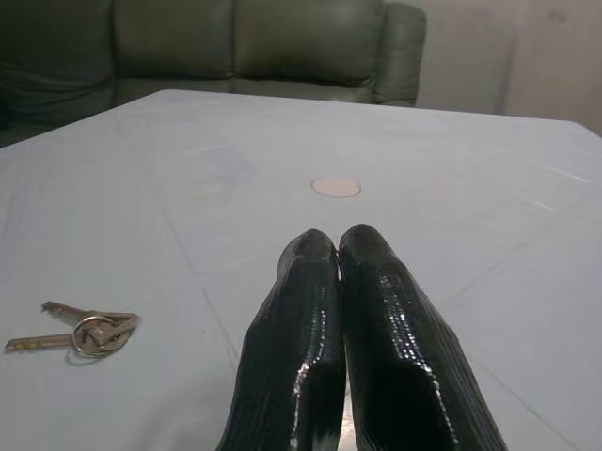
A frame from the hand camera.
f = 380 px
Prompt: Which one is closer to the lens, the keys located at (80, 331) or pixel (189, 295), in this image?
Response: The keys located at (80, 331) sits closer.

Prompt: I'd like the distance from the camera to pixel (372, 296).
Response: About 67 millimeters from the camera.

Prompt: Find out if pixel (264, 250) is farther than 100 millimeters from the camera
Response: yes

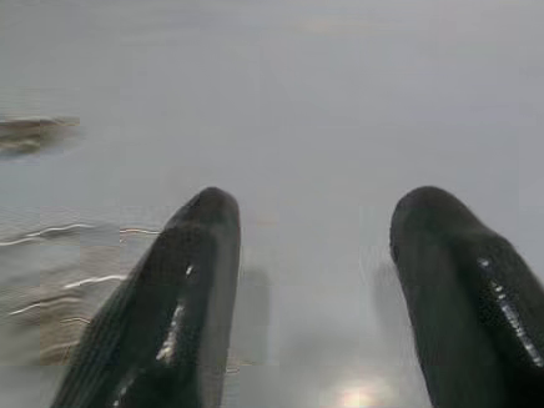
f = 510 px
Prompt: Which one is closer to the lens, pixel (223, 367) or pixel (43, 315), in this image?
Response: Pixel (223, 367) sits closer.

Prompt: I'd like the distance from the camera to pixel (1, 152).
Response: About 253 millimeters from the camera.

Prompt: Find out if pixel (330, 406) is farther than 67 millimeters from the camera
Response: yes

